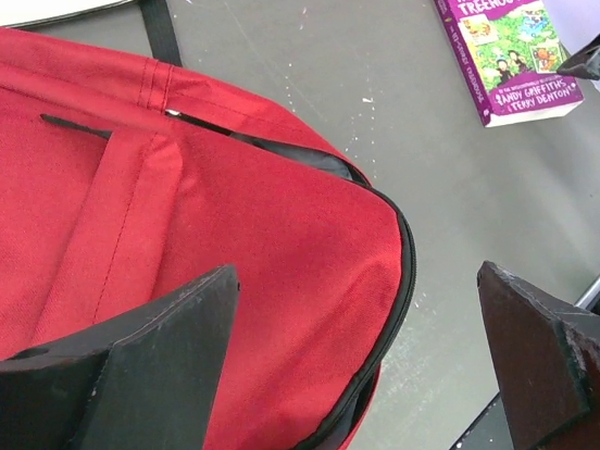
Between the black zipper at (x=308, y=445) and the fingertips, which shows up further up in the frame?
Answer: In the frame, the fingertips appear further up.
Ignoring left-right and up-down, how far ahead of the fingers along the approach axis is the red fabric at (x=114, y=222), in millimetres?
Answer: Something like 89 mm.
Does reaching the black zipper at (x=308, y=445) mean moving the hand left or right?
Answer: It's left for the black zipper at (x=308, y=445).
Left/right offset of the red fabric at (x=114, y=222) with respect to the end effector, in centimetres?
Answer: Approximately 15.4 cm to the left.
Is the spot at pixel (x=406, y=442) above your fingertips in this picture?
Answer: No.
